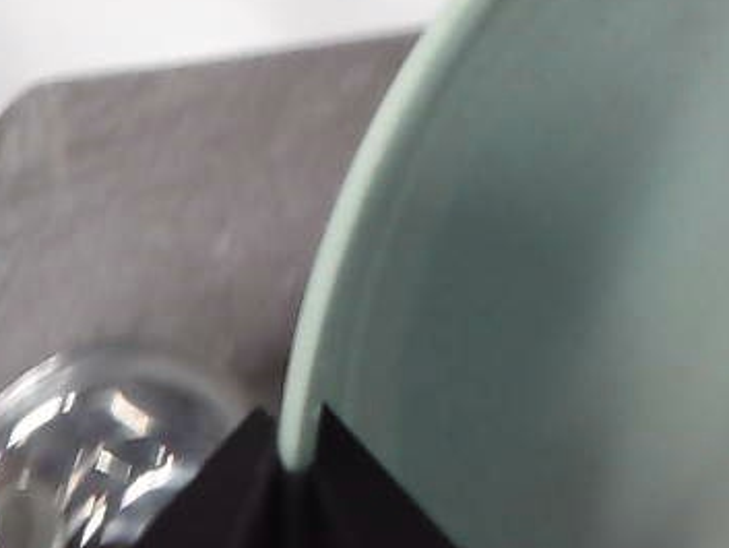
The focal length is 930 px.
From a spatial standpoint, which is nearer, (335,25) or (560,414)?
(560,414)

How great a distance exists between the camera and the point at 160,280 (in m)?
0.703

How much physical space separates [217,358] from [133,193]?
0.222 metres

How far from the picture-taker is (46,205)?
844mm

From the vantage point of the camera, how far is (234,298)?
65.0 cm

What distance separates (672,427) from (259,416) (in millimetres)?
85

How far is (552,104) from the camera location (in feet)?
0.470

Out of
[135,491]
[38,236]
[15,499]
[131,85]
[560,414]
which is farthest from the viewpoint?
[131,85]

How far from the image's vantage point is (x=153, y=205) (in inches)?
29.79

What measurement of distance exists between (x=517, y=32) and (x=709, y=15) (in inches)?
1.53

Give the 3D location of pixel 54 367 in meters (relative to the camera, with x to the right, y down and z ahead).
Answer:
(-0.160, 0.048, 0.477)

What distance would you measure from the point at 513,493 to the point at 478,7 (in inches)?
3.29

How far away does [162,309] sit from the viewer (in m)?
0.683

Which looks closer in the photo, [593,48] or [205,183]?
[593,48]

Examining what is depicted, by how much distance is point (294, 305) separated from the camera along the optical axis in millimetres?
618

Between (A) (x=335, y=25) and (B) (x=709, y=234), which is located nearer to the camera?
(B) (x=709, y=234)

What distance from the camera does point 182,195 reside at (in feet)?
2.439

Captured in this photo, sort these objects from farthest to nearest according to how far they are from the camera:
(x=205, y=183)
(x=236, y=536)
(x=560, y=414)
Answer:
(x=205, y=183), (x=560, y=414), (x=236, y=536)

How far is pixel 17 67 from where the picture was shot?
38.95 inches

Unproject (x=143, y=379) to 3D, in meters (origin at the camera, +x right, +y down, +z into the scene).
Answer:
(-0.107, 0.051, 0.450)

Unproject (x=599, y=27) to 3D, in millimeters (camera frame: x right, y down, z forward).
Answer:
(35, -37, 142)

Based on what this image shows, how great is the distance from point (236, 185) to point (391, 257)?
59.6 cm

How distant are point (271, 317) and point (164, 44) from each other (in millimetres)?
358
